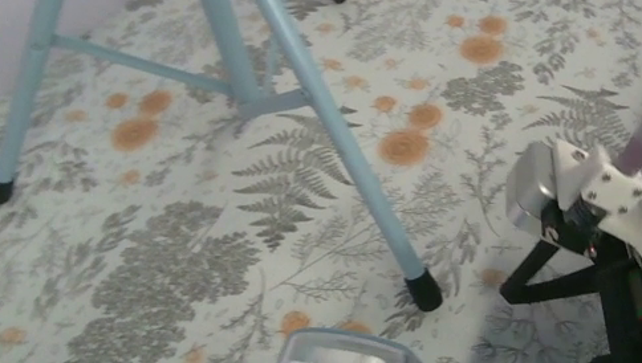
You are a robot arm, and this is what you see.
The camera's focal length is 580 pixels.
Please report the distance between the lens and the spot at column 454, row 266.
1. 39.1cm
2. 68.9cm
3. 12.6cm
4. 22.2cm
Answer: 1
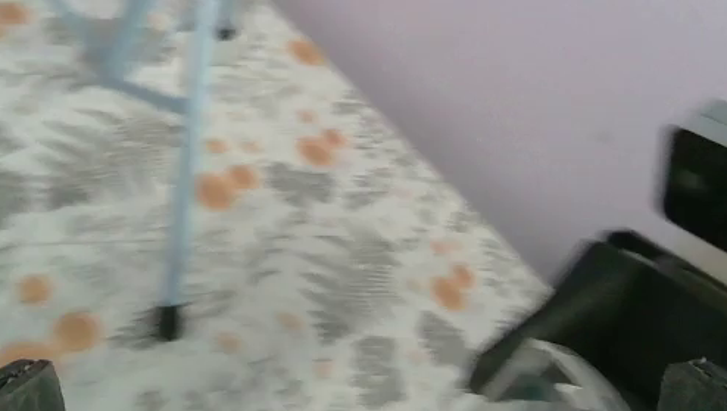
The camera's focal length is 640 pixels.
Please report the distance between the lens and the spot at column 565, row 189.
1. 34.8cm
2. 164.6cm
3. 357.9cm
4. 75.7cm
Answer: 4
